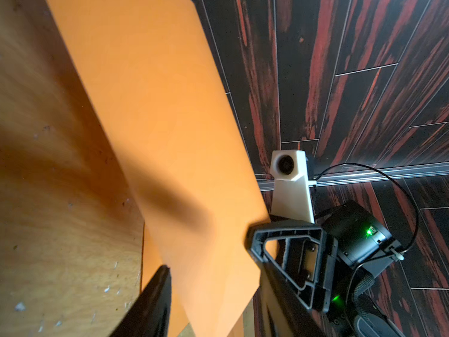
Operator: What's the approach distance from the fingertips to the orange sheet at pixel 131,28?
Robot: 1.9 in.
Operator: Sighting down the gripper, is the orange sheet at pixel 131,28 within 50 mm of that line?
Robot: No.
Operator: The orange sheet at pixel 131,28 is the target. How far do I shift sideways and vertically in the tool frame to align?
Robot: 1.5 in to the left, 3.8 in up.
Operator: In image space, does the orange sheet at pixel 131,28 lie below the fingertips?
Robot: No.
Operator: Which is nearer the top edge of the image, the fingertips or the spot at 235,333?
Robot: The fingertips.
